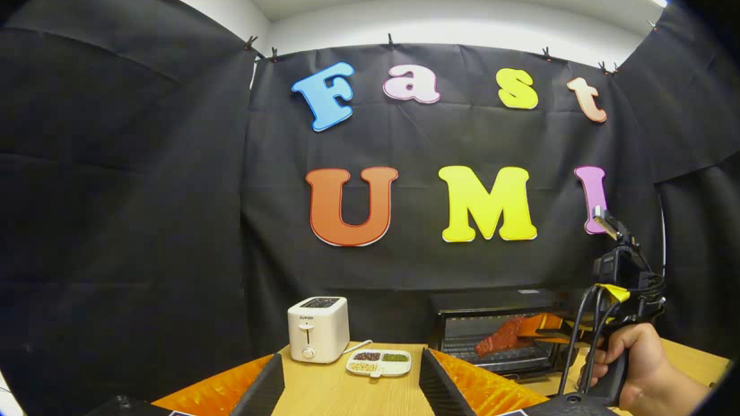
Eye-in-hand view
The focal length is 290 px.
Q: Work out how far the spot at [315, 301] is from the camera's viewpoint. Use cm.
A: 71.0 centimeters from the camera.
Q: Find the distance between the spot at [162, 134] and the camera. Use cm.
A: 64.3 centimeters.
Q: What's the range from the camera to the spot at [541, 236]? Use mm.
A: About 856 millimeters.
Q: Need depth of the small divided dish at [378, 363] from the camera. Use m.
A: Around 0.567 meters.
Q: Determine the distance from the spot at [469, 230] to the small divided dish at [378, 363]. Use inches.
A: 21.9 inches or so.
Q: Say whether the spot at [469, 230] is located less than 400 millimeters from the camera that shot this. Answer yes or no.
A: no
